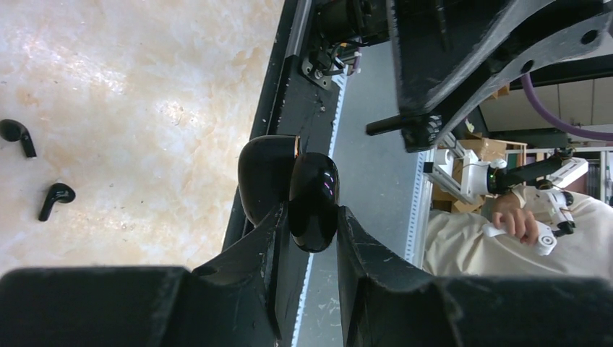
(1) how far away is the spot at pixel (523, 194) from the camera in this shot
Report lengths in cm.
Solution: 91.2
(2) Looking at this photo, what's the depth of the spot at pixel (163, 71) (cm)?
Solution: 31.4
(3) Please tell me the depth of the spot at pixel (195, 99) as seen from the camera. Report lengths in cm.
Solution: 34.1
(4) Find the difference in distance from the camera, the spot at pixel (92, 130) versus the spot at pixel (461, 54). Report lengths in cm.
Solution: 13.9
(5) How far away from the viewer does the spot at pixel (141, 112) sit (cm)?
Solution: 29.9
